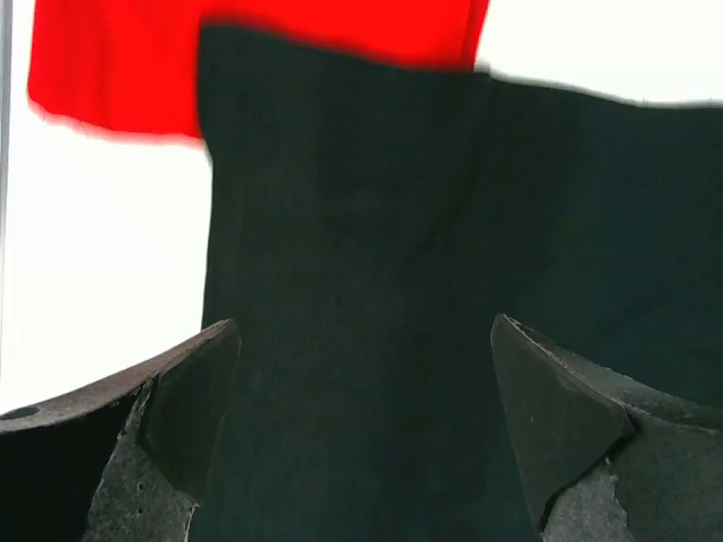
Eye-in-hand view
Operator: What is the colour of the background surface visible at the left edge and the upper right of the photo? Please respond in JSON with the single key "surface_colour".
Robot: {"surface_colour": "white"}
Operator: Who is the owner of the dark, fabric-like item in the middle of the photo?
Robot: The owner of the dark item cannot be determined from the photo.
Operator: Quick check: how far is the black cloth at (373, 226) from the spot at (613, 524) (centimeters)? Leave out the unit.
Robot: 23.3
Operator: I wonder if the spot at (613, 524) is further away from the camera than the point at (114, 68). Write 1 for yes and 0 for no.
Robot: 0
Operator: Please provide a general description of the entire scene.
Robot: A large, dark, fabric-like item fills most of the view, with a bright red item partly visible beyond it at the top left. The background behind them is bright white. Two worn, dark gripper fingers extend into the view from the lower left and lower right.
